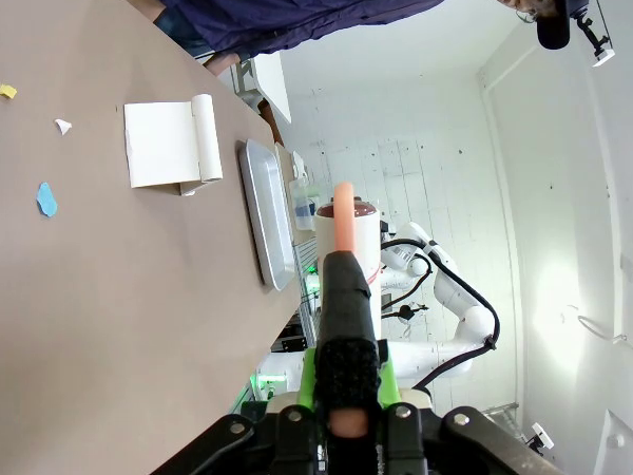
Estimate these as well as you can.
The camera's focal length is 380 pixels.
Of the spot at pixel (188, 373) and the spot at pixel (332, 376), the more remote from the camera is the spot at pixel (188, 373).
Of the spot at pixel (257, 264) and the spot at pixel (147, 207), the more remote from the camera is the spot at pixel (257, 264).
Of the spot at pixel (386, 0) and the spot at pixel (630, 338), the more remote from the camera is the spot at pixel (630, 338).
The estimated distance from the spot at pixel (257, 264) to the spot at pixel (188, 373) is 16.2 inches.
